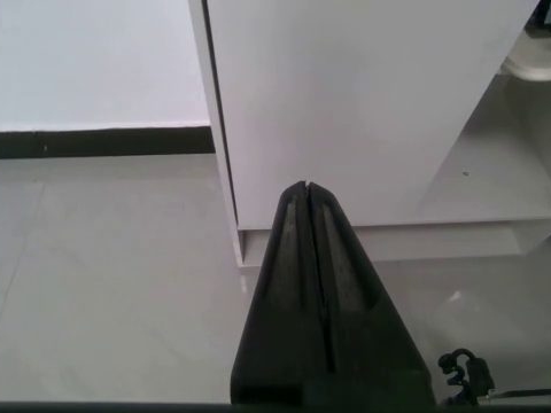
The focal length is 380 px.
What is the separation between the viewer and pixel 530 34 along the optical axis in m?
0.384

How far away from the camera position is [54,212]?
0.661m

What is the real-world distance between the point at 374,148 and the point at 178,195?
0.410 meters

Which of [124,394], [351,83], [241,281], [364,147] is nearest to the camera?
[351,83]

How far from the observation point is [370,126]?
0.364 m

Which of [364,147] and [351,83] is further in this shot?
[364,147]

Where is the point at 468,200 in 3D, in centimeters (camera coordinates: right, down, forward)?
(27.5, -0.9, 53.0)

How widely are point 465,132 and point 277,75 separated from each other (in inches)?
16.08

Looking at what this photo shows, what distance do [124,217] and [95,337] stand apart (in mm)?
207

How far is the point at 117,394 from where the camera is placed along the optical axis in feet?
1.677

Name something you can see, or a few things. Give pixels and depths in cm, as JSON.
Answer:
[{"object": "floor", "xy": [83, 286], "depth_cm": 59.4}]

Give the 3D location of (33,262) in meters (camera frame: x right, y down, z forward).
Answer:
(-0.400, 0.092, 0.612)

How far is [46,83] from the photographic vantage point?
59.8 centimetres

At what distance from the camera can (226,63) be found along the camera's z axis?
0.296m

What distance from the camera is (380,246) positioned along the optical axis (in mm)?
624

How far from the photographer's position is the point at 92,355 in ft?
1.771

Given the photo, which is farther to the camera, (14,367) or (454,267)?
(454,267)

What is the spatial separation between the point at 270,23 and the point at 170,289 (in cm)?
44.9
